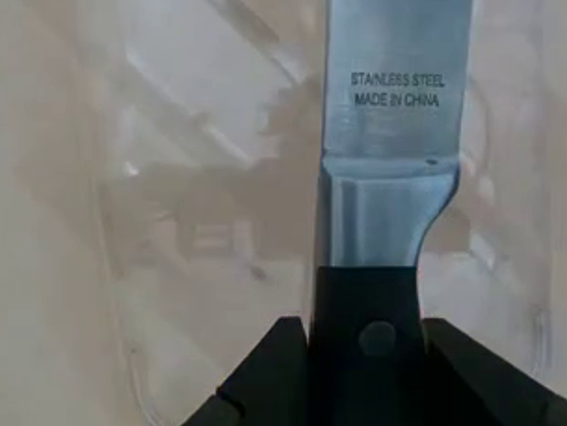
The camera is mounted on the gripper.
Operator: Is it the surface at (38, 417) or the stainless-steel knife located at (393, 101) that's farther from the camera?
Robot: surface at (38, 417)
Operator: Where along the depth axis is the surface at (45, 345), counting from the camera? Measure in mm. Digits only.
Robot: 218
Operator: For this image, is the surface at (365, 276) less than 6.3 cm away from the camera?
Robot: No
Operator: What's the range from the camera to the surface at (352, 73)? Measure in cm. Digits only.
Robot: 8.8
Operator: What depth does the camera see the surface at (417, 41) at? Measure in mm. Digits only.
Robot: 86
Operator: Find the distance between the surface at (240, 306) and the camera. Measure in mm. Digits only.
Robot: 209
